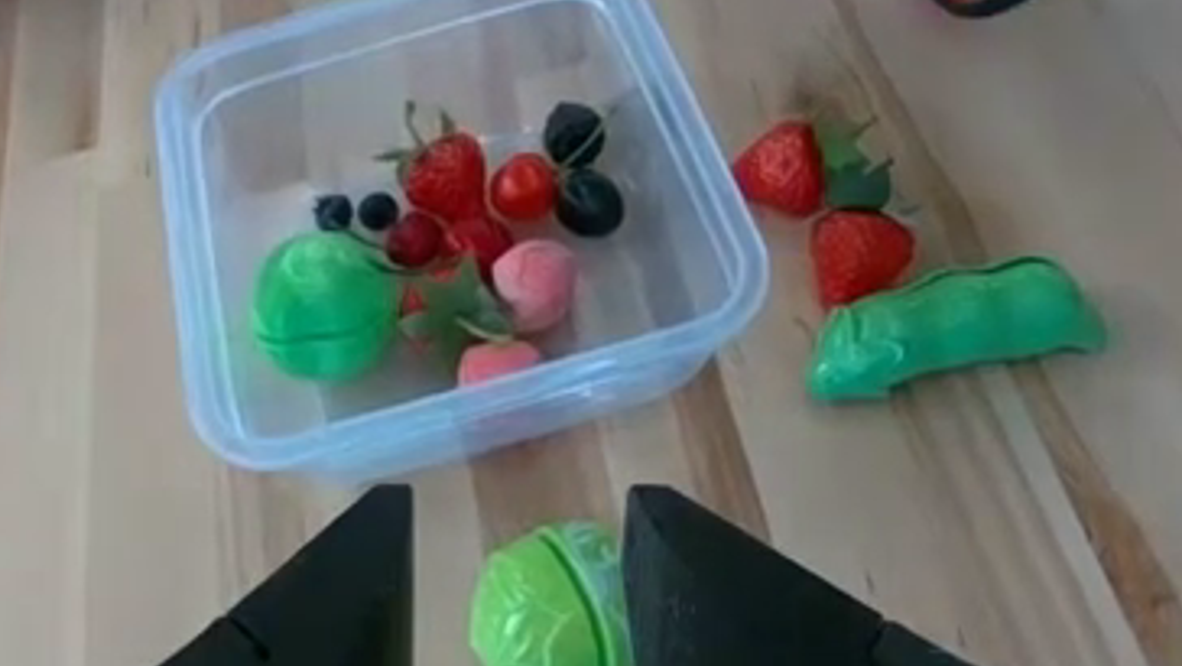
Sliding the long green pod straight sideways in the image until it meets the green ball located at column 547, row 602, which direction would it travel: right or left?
left
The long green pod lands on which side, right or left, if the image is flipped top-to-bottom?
right
